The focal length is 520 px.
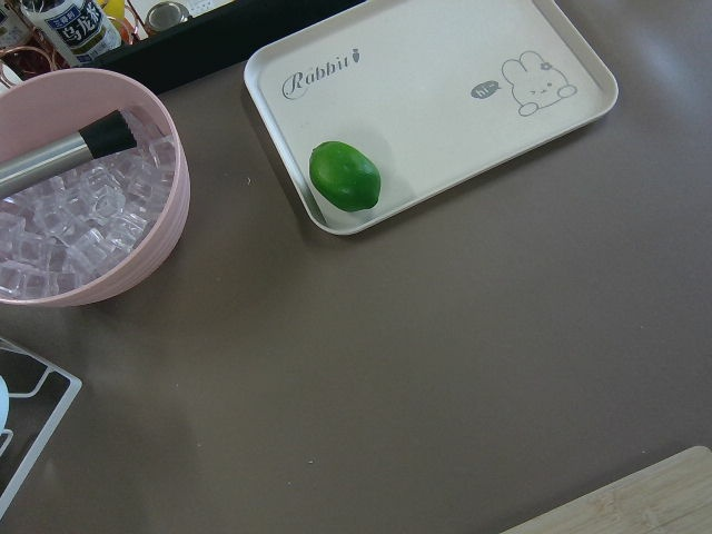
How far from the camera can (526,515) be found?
14.74 inches

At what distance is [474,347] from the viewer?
1.369ft

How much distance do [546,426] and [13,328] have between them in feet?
1.513

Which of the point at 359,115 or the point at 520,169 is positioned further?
the point at 359,115

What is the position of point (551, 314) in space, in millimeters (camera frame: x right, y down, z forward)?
(158, 36, 420)

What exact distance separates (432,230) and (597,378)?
17.7 centimetres

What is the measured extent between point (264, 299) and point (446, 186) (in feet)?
0.617

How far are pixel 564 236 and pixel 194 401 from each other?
0.339 m

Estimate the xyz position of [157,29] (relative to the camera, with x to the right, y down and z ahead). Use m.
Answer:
(-0.238, -0.288, 0.618)

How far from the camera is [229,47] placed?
0.519 meters

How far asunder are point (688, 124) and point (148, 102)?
46.5 cm

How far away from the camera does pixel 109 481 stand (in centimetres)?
41.1

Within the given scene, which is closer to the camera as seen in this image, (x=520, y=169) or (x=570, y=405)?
(x=570, y=405)

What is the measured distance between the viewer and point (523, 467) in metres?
0.385

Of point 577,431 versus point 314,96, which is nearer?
point 577,431

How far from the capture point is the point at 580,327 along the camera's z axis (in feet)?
1.357

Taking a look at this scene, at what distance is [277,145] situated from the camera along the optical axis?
482 millimetres

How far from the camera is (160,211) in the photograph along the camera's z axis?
1.330 ft

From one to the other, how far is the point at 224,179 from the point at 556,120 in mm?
313

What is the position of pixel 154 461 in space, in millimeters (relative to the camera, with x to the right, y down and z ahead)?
(-162, 153, 413)

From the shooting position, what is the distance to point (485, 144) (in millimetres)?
472

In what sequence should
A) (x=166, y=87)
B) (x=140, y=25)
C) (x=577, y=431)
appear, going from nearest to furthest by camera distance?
(x=577, y=431) → (x=166, y=87) → (x=140, y=25)

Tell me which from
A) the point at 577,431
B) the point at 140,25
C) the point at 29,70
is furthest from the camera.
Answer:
the point at 140,25
